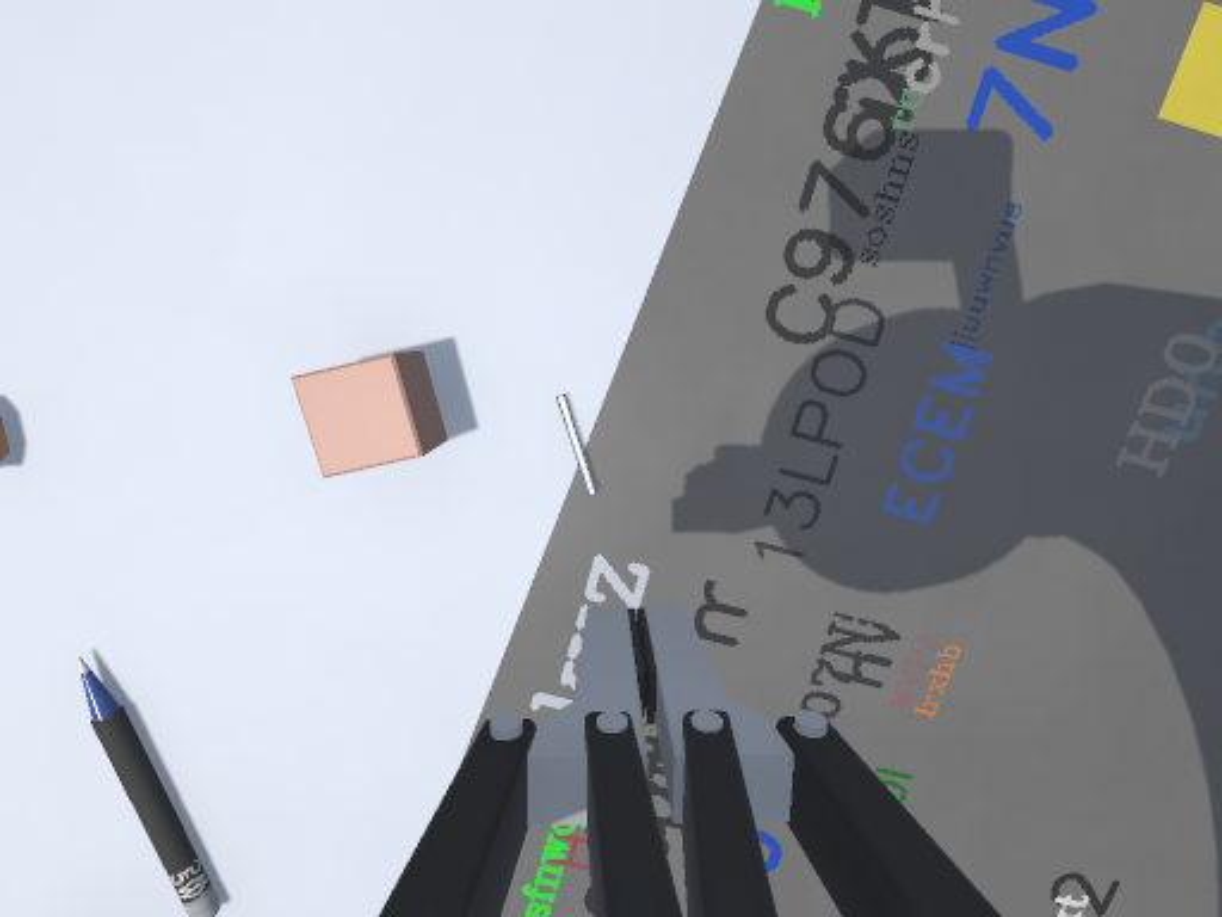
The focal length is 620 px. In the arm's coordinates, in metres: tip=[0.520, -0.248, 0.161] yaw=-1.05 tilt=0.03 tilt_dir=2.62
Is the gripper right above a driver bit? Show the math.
Driver bit: pixel (576, 445)
Spot straight below the gripper: (626, 537)
Offset right in the picture ≈ -0.016 m
Offset up in the picture ≈ 0.030 m
Picture right, in the arm's axes = (cos(yaw), sin(yaw)) = (cos(-1.05), sin(-1.05)) = (0.498, -0.867)
Picture up, in the arm's axes = (-sin(yaw), cos(yaw)) = (0.867, 0.498)
Move = offset right * picture right + offset up * picture up = -0.016 * (0.498, -0.867) + 0.030 * (0.867, 0.498) = (0.018, 0.029) m
Goal = tip + move = (0.520, -0.248) + (0.018, 0.029) = (0.538, -0.219) m
Length of the move = sqrt(0.018^2 + 0.029^2) = 0.034 m
Lined up (within 0.02 m)? 0.034 >= 0.02, so no
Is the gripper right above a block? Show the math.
Block: pixel (371, 411)
Spot straight below the gripper: (626, 537)
Offset right in the picture ≈ -0.069 m
Offset up in the picture ≈ 0.043 m
Picture right, in the arm's axes = (cos(yaw), sin(yaw)) = (cos(-1.05), sin(-1.05)) = (0.498, -0.867)
Picture up, in the arm's axes = (-sin(yaw), cos(yaw)) = (0.867, 0.498)
Move = offset right * picture right + offset up * picture up = -0.069 * (0.498, -0.867) + 0.043 * (0.867, 0.498) = (0.003, 0.081) m
Goal = tip + move = (0.520, -0.248) + (0.003, 0.081) = (0.523, -0.167) m
Length of the move = sqrt(0.003^2 + 0.081^2) = 0.081 m
Lined up (within 0.02 m)? 0.081 >= 0.02, so no
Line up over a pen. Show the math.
Pen: pixel (149, 798)
Spot straight below the gripper: (626, 537)
Offset right in the picture ≈ -0.157 m
Offset up in the picture ≈ -0.091 m
Picture right, in the arm's axes = (cos(yaw), sin(yaw)) = (cos(-1.05), sin(-1.05)) = (0.498, -0.867)
Picture up, in the arm's axes = (-sin(yaw), cos(yaw)) = (0.867, 0.498)
Move = offset right * picture right + offset up * picture up = -0.157 * (0.498, -0.867) + (-0.091) * (0.867, 0.498) = (-0.157, 0.091) m
Goal = tip + move = (0.520, -0.248) + (-0.157, 0.091) = (0.363, -0.157) m
Length of the move = sqrt((-0.157)^2 + 0.091^2) = 0.181 m
Lined up before the move (within 0.02 m)? 0.181 >= 0.02, so no
